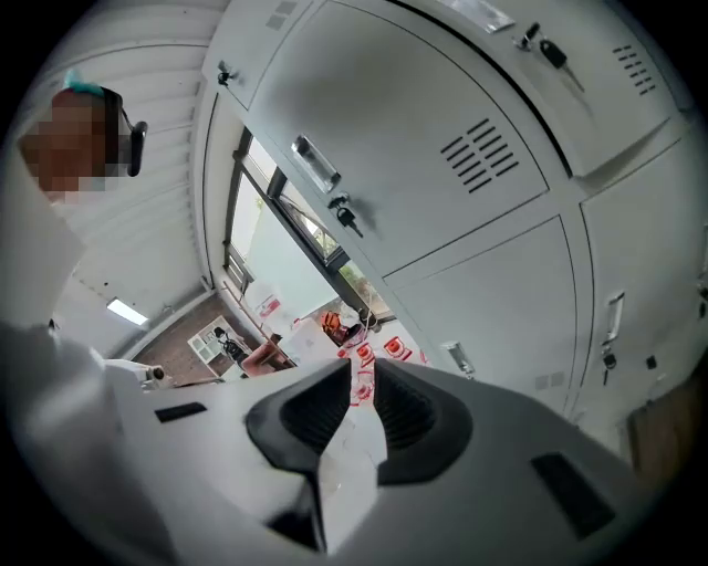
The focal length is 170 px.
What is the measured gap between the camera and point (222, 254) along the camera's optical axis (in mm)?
2634

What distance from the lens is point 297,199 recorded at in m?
1.27

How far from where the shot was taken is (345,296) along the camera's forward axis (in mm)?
1439

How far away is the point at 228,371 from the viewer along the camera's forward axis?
2.70m

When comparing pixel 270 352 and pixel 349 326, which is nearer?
pixel 349 326

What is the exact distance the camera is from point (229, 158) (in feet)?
4.07

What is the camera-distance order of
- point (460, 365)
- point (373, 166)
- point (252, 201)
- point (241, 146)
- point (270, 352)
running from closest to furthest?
point (373, 166), point (460, 365), point (241, 146), point (252, 201), point (270, 352)

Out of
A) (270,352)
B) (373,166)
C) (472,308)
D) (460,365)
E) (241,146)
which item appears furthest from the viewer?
(270,352)

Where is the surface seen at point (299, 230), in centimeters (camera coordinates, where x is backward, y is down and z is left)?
(-133.9, -41.3, 49.0)

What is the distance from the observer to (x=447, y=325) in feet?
0.86

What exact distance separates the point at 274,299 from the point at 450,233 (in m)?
1.22

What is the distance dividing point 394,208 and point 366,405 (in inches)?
34.10

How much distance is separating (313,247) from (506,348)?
1366 mm

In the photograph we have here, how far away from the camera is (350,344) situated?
1348mm

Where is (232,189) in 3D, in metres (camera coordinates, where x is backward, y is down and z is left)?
(-1.604, -1.087, 1.505)

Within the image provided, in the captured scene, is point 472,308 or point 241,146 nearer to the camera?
point 472,308

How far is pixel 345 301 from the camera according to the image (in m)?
1.45

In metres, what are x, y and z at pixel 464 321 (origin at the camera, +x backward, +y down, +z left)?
(-0.241, 0.068, -0.174)

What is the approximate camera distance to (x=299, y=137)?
8.33 inches

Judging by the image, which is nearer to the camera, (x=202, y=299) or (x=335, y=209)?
(x=335, y=209)

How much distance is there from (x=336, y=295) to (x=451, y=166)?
60.95 inches

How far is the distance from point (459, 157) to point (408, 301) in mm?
220

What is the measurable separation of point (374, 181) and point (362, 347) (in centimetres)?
108.3
